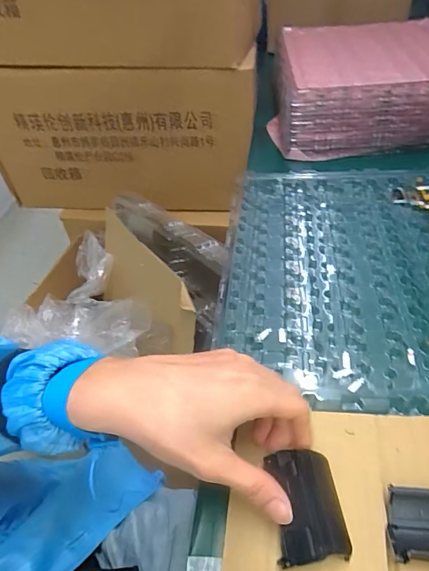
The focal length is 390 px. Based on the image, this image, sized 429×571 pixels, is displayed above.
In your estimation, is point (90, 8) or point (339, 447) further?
point (90, 8)

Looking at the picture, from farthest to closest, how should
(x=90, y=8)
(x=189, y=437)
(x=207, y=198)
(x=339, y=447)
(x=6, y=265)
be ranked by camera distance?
(x=6, y=265)
(x=207, y=198)
(x=90, y=8)
(x=339, y=447)
(x=189, y=437)

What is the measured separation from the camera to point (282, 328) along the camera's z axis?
1.237ft

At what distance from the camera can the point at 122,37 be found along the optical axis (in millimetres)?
717

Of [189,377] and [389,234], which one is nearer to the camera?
[189,377]

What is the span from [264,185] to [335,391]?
0.350 metres

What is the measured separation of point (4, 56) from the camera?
77.8 centimetres

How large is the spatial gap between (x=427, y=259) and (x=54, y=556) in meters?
0.471

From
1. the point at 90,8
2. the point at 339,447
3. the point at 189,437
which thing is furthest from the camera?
the point at 90,8

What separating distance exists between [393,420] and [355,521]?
8.6 cm

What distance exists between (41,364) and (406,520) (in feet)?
0.859

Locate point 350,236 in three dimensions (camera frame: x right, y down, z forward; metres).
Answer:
(0.166, -0.057, 0.478)

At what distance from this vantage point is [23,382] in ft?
0.839

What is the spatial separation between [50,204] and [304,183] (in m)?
0.604

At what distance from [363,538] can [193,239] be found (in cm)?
50.8

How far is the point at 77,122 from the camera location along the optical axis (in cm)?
81.3

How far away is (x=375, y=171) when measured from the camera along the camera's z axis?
55.4cm

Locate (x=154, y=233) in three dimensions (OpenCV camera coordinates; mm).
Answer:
(-104, -87, 741)

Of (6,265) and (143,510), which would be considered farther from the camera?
(6,265)

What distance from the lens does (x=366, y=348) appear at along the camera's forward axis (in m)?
0.346

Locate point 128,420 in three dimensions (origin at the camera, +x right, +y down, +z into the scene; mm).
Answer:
(-49, 80, 226)

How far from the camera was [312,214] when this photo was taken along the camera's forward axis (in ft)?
1.703

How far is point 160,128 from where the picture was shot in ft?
2.628
